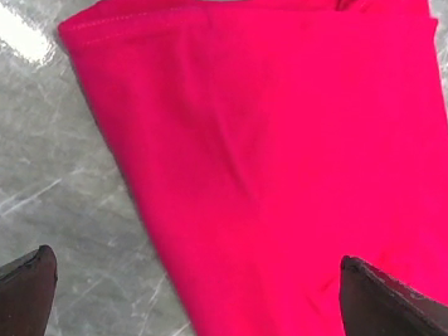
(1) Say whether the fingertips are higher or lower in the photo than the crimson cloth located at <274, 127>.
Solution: lower
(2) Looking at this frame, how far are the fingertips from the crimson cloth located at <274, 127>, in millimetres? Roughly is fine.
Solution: 189
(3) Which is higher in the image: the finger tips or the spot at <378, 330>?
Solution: the finger tips
